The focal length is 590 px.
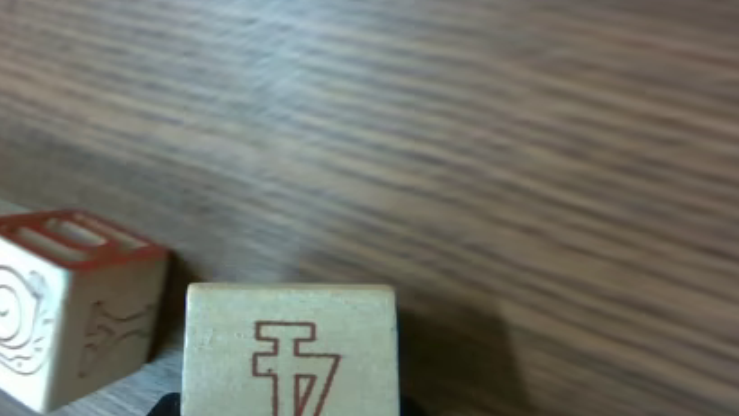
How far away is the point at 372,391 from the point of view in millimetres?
85

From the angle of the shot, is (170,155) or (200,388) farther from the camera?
(170,155)

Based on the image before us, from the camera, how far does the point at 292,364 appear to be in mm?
84

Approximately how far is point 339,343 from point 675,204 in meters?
0.056

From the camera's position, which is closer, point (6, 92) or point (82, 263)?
point (82, 263)

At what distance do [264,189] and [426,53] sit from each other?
41mm

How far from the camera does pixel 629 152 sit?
0.098 m

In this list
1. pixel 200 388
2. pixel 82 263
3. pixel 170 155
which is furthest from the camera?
pixel 170 155

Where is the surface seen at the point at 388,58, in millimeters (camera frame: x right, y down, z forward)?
(3, -27, 108)

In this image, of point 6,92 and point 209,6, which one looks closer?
point 209,6

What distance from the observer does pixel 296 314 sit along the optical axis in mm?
86

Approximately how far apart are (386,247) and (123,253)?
5.4 centimetres

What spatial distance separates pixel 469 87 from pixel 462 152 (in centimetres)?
1.1

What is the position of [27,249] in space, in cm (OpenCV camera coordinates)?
(-6.4, 0.8, 10.3)

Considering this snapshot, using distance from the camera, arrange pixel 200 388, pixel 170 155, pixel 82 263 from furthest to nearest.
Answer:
pixel 170 155 > pixel 82 263 > pixel 200 388

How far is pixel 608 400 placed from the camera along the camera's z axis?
102mm

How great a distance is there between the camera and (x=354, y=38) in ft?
0.361

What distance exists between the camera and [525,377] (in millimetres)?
105

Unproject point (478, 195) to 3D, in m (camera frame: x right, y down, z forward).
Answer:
(0.019, -0.002, 0.105)

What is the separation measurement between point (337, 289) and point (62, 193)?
0.282 ft

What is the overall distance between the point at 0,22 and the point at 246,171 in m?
0.081

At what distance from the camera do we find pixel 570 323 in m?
0.102

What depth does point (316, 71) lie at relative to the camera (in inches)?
4.44
